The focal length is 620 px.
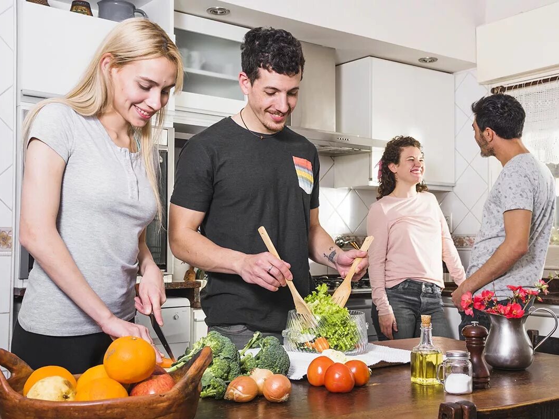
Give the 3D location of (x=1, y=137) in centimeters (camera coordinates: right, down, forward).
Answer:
(-110, -28, 245)

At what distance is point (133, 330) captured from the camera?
1.16m

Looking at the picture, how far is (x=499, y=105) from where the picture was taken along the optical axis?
2402mm

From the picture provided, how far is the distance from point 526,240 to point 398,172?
3.29 feet

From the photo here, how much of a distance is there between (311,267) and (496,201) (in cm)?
168

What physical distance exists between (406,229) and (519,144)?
29.7 inches

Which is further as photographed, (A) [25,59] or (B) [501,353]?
(A) [25,59]

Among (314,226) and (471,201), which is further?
(471,201)

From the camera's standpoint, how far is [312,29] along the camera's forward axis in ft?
11.2

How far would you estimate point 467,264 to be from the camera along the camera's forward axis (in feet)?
13.7

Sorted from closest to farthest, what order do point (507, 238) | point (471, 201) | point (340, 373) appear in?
point (340, 373), point (507, 238), point (471, 201)

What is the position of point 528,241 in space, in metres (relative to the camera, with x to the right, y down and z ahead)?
(0.91, 0.12, 2.23)

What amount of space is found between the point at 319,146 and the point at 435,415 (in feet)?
8.94

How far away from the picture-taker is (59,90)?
2.60 m

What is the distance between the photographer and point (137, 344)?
33.8 inches

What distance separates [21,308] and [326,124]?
2640mm

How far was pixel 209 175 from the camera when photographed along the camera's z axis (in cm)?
165

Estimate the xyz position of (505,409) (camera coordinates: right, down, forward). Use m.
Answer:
(0.32, 0.28, 0.86)

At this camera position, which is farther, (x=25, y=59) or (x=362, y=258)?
(x=25, y=59)

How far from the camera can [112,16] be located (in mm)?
2822

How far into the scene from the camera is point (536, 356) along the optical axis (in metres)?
1.62

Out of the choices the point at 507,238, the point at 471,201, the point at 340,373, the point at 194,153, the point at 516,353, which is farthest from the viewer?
the point at 471,201

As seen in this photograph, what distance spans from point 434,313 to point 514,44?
1.92 m
